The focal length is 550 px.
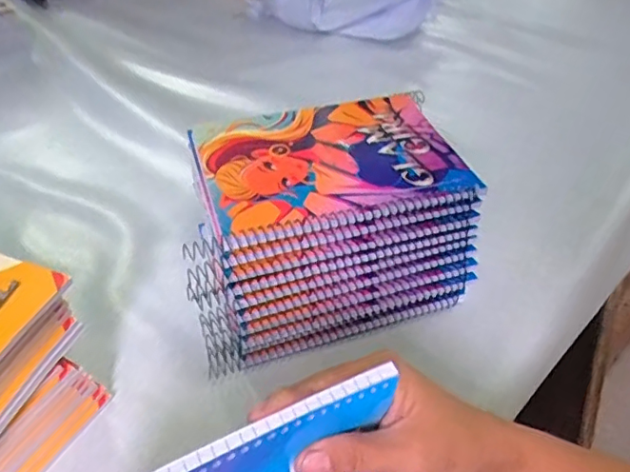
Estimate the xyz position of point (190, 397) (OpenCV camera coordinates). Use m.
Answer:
(-0.091, 0.119, 0.406)

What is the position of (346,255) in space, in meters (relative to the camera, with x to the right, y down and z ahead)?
(0.023, 0.014, 0.397)

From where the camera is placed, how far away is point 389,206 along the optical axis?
0.389 meters

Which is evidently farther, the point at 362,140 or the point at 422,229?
the point at 362,140

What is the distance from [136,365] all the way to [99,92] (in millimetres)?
456

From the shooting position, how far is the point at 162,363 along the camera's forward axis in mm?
426

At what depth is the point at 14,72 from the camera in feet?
2.563

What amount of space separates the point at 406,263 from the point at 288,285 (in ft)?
0.311

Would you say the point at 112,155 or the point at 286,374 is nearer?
the point at 286,374

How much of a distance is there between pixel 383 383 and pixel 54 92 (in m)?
0.671

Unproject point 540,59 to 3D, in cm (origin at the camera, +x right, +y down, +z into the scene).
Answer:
(32.0, -25.1, 78.5)

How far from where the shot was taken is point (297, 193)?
1.307 ft

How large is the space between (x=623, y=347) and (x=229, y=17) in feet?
3.863

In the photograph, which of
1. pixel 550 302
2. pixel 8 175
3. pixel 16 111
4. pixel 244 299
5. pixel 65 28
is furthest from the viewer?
pixel 65 28

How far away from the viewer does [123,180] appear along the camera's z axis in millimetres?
588

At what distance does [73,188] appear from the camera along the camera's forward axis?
59.0cm

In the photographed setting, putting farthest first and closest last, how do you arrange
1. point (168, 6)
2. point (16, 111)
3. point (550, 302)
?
point (168, 6) → point (16, 111) → point (550, 302)

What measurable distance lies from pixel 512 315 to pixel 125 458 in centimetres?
32.6

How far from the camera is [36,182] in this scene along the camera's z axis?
608 mm

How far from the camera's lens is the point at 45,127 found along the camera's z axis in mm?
689

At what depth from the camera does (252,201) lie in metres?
0.391

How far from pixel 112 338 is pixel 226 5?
0.712 m

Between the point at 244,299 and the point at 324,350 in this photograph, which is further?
the point at 324,350
